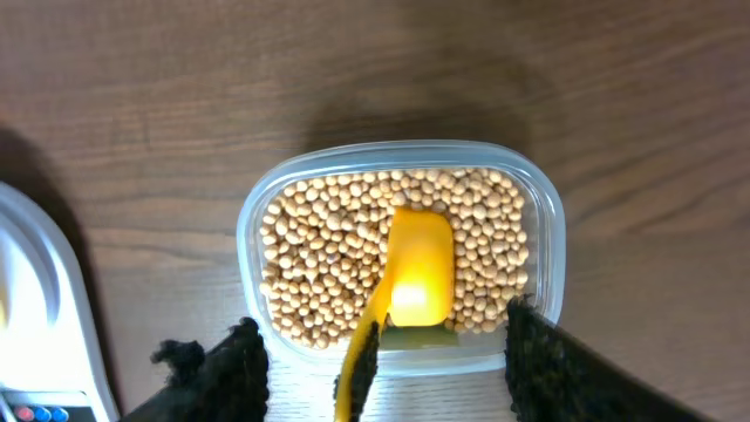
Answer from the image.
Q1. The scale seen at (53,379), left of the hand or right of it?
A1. left

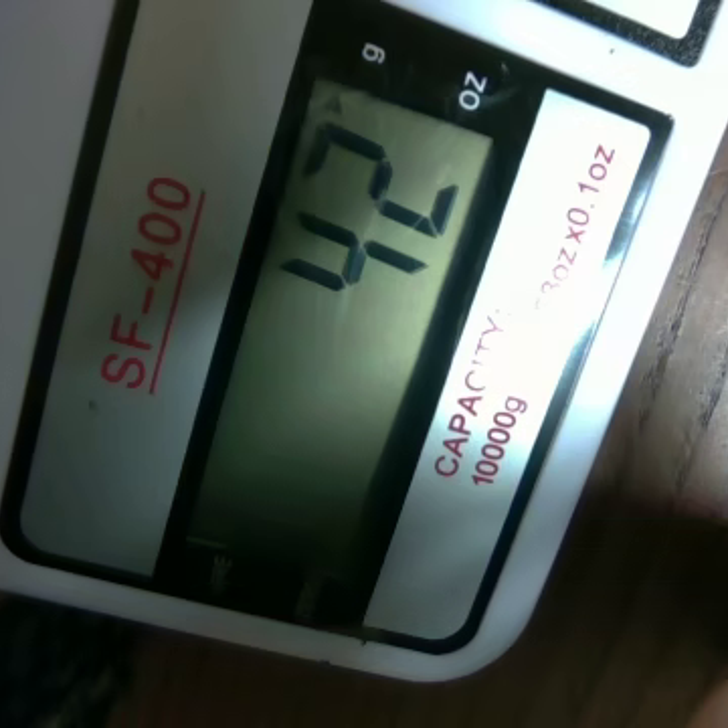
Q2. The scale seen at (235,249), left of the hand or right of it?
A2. left

